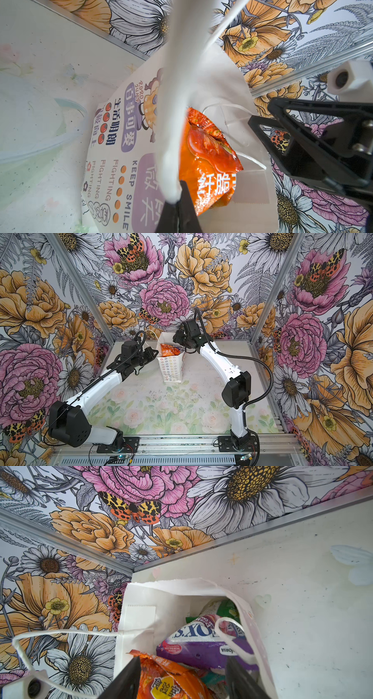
> Estimate depth: the spot at pixel column 129, row 57. I need it in cm. Leave out the unit.
40.0
> the camera and the spot at pixel column 152, row 50 more than 20 cm apart? (Y/N)
Y
> What's the depth of the spot at pixel column 128, row 125 in this frame? I need it in cm. Leave out the unit.
15.4
> the depth at the spot at pixel column 144, row 26? I need it in cm. Leave out the unit.
38.3
> Give me the range from the camera to the spot at pixel column 274, row 10. I need it in cm. Leave out the unit.
39.1
